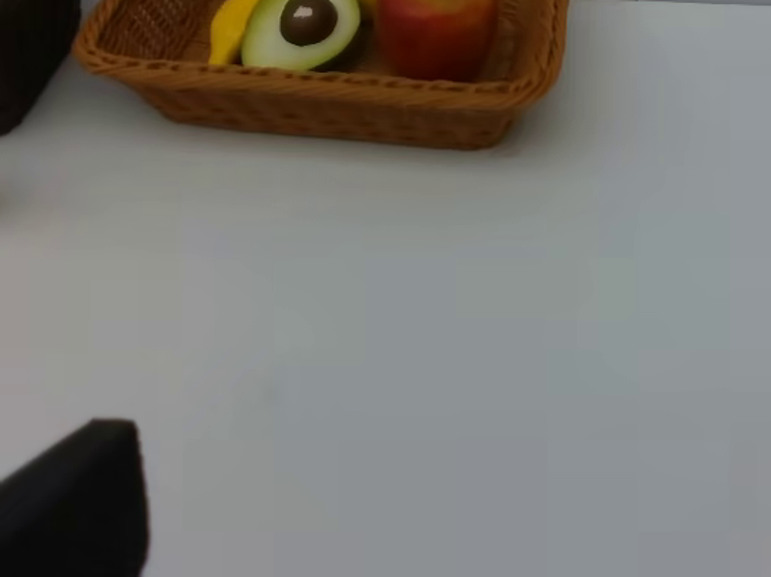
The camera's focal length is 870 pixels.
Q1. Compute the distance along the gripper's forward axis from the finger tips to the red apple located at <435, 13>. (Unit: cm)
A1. The red apple located at <435, 13>: 44.7 centimetres.

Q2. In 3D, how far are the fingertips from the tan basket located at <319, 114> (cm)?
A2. Close to 44.3 centimetres.

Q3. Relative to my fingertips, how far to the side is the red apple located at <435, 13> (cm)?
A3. Something like 0.3 centimetres to the left.

